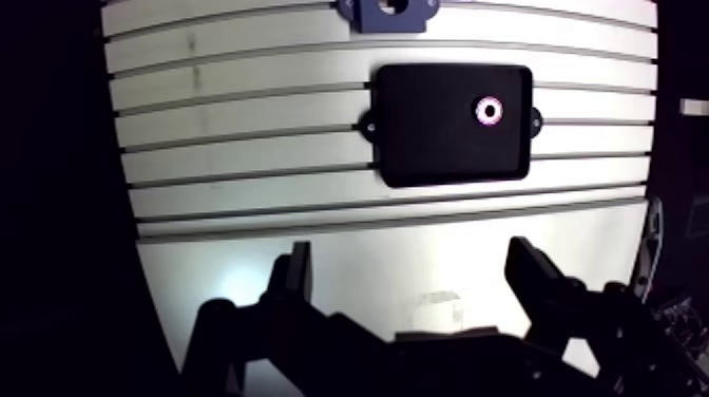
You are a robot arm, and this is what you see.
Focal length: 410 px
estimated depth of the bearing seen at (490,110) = 0.47 meters
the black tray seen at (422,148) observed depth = 0.49 meters
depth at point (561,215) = 0.53 meters
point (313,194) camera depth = 0.51 meters
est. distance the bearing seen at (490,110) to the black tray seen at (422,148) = 0.10 meters
